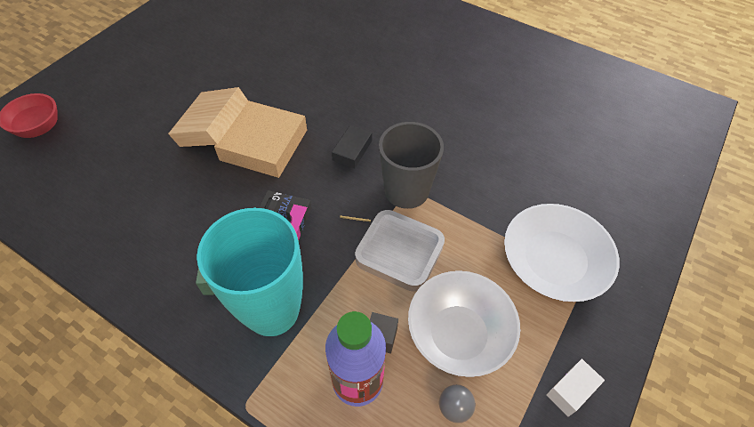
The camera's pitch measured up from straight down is 34°.
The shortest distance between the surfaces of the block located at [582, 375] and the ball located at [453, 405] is 84 mm.
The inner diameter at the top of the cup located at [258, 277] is 88 mm.
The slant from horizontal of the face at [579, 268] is 0°.
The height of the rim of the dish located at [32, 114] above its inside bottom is 16 mm.
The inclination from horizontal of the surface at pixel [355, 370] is 64°.
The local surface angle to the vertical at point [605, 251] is 52°.
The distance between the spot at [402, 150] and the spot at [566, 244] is 248 mm.
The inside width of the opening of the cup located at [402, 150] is 72 mm.
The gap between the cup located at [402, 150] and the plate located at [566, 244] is 112 mm.
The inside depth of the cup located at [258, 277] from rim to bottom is 145 mm.
